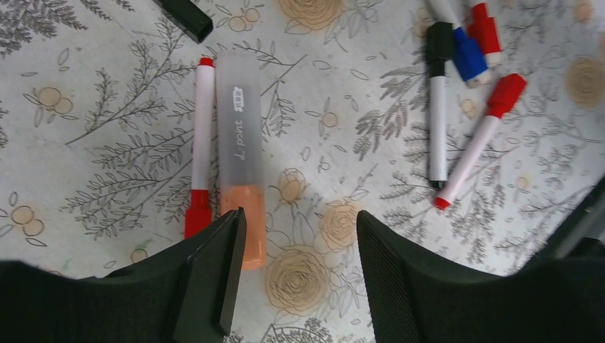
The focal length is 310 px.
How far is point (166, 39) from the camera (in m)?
0.17
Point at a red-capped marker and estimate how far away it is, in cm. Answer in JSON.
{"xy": [511, 85], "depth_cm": 20.4}
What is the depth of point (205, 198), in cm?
16.3
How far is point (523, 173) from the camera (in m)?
0.22
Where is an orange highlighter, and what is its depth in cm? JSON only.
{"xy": [238, 96], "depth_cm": 16.1}
